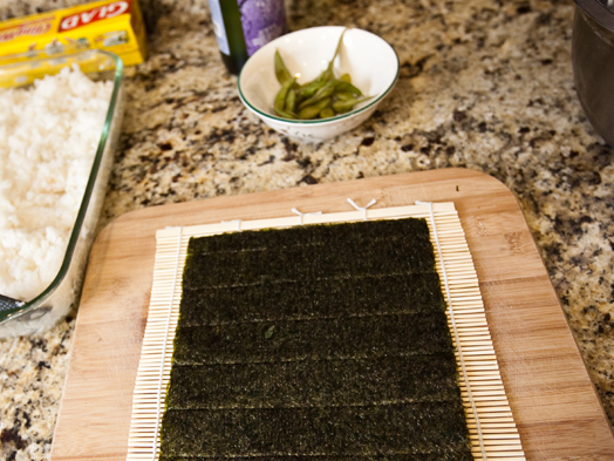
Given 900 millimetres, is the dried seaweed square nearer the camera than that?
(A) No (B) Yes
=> (B)
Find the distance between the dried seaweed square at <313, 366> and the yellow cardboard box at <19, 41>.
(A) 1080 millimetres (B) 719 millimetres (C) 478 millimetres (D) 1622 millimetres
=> (C)
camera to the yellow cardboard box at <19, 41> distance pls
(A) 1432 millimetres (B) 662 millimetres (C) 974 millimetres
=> (B)
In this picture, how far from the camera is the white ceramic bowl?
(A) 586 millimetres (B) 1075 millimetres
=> (A)
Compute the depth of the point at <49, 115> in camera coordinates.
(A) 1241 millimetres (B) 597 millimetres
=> (B)
